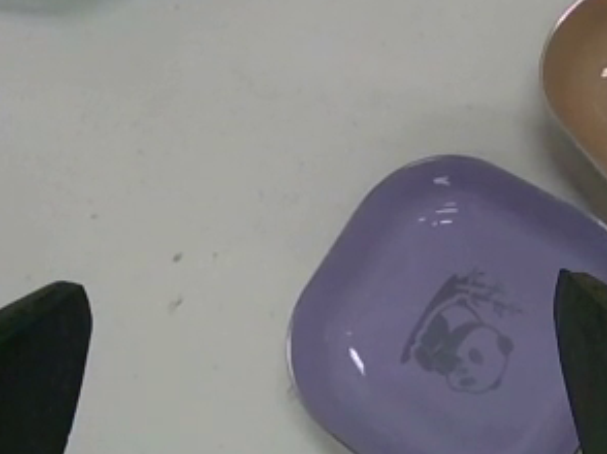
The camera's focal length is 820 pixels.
Need depth of the purple plate @ <465, 331> from the camera. I need it in centimeters. No need to be exact. Answer in JSON. -> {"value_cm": 39}
Which one is closer up, point <114, 174> or point <601, 399>? Answer in JSON. -> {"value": "point <601, 399>"}
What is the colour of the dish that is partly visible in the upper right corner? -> Brownish orange
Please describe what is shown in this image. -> The image shows a dish decorated with a panda design resting on a pale, slightly marked surface, with part of another dish at the upper right and dark gripper fingers at the left and right edges.
